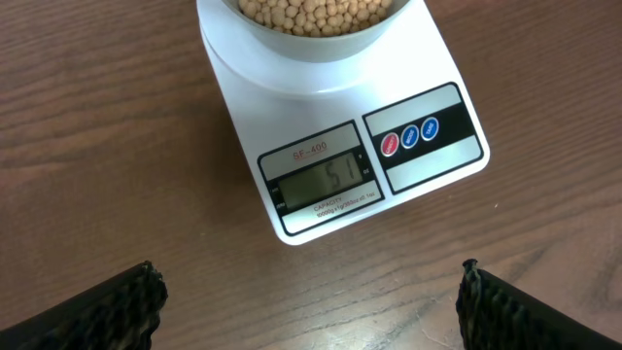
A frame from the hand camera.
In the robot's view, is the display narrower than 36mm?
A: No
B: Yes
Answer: B
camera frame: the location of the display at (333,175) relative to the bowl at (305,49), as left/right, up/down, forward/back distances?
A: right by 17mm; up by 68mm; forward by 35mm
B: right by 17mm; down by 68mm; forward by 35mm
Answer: B
